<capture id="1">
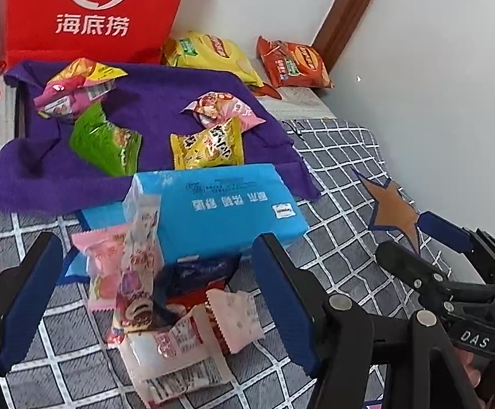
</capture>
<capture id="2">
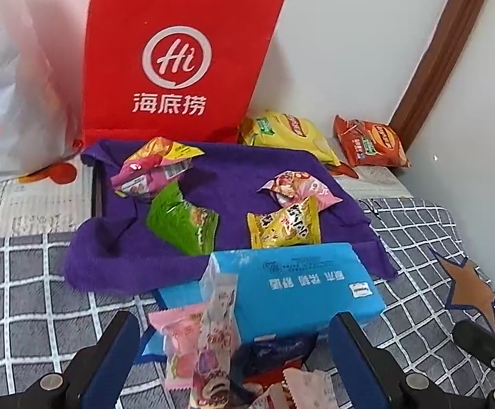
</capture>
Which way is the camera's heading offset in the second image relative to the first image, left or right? Left
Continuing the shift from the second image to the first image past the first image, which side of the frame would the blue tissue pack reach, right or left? Left
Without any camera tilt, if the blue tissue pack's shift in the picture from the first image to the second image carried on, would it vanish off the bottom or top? Bottom
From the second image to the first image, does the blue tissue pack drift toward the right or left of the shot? Left
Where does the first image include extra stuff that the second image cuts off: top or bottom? Bottom
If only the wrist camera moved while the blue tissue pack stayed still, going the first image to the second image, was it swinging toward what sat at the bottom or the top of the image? The top
